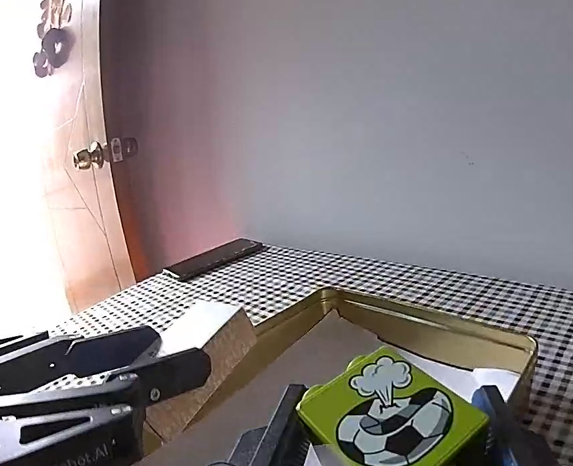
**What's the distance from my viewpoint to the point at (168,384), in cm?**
16.0 cm

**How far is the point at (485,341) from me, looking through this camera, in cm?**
25.9 cm

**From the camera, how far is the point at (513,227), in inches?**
16.8 in

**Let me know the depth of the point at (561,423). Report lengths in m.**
0.205 m

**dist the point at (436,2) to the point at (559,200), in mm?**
280 mm

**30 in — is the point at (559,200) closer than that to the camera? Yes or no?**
yes

